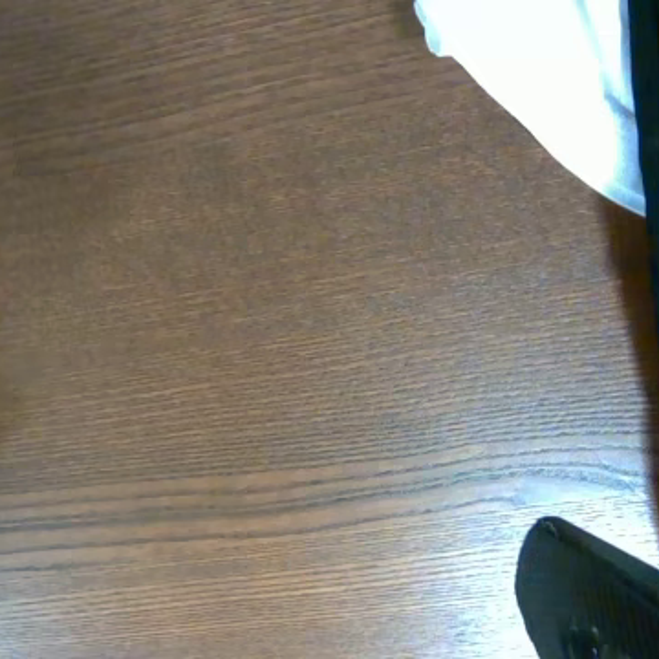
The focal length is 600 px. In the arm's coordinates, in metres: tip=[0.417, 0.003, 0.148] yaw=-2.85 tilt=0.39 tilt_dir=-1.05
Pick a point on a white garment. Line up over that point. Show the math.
White garment: pixel (542, 48)
Going straight down, the gripper lands at: (277, 389)
Error right in the picture: about 0.101 m
Error up in the picture: about 0.136 m
Picture right, in the arm's axes = (cos(yaw), sin(yaw)) = (cos(-2.85), sin(-2.85)) = (-0.958, -0.287)
Picture up, in the arm's axes = (-sin(yaw), cos(yaw)) = (0.287, -0.958)
Move = error right * picture right + error up * picture up = 0.101 * (-0.958, -0.287) + 0.136 * (0.287, -0.958) = (-0.058, -0.159) m
Target = tip + move = (0.417, 0.003) + (-0.058, -0.159) = (0.359, -0.156) m
Length of the move = sqrt((-0.058)^2 + (-0.159)^2) = 0.169 m
Lined up to begin with (within 0.02 m)? 0.169 >= 0.02, so no
